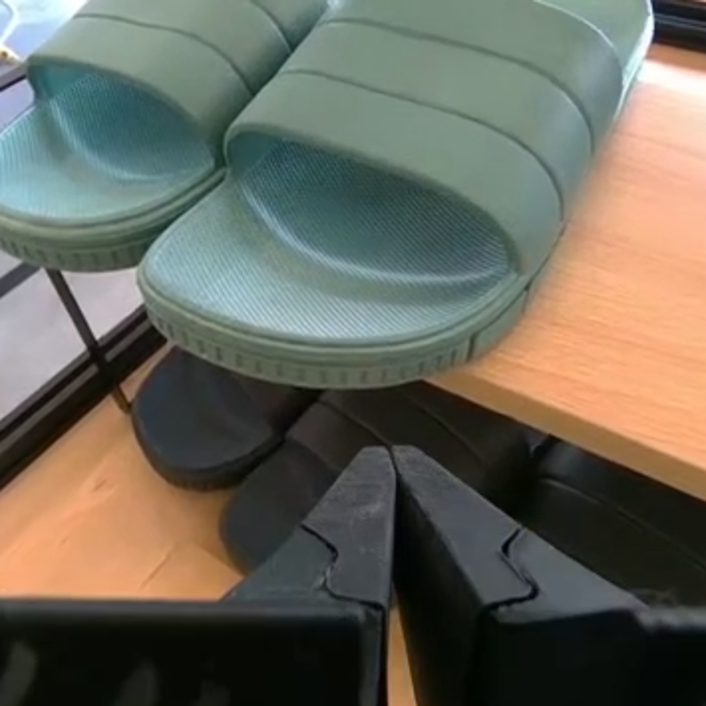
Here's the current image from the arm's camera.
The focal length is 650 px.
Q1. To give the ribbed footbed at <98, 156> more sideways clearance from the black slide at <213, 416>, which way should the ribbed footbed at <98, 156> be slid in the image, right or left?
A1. Left

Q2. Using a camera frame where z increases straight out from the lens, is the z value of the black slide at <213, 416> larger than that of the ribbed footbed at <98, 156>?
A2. Yes

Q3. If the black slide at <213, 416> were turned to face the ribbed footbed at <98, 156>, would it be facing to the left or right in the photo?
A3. Left

